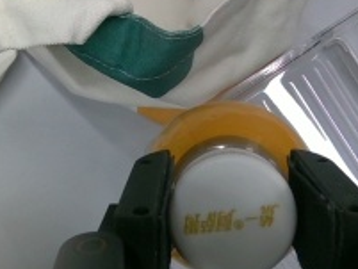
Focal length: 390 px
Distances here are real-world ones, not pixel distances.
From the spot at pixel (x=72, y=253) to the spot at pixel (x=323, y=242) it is two inches.
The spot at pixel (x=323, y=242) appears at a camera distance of three inches.
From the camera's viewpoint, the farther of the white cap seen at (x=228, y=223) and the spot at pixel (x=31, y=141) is the spot at pixel (x=31, y=141).
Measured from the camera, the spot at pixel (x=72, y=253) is three inches away.
